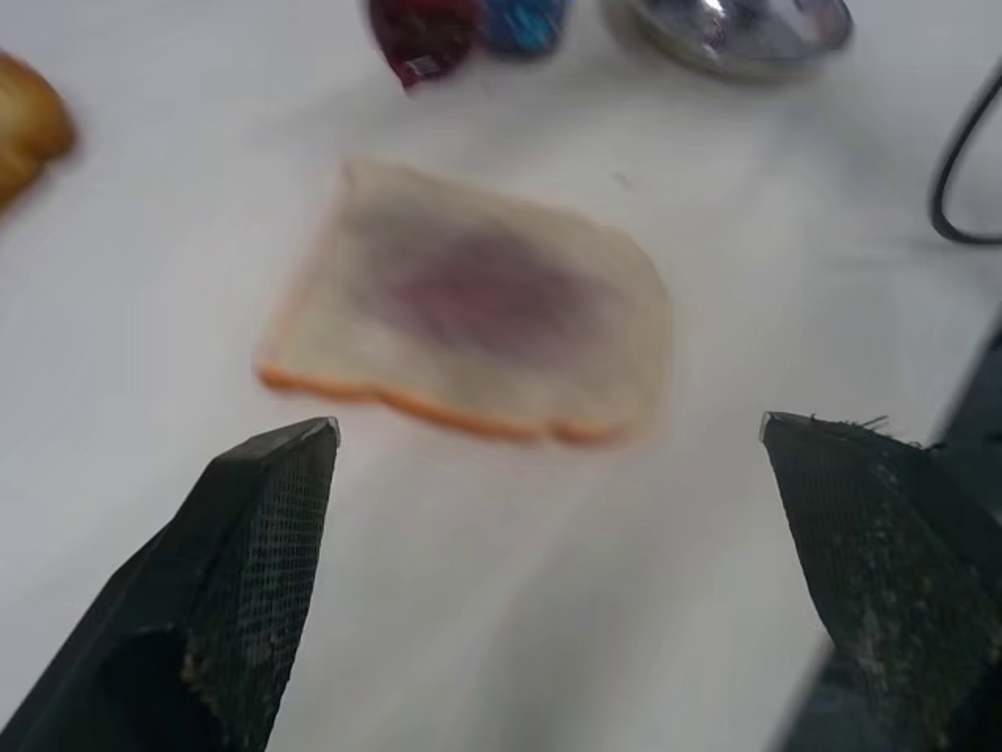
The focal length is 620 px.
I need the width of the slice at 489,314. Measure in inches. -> The breadth of the slice at 489,314 is about 5.1 inches.
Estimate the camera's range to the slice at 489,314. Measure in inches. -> The scene depth at the slice at 489,314 is 8.5 inches.
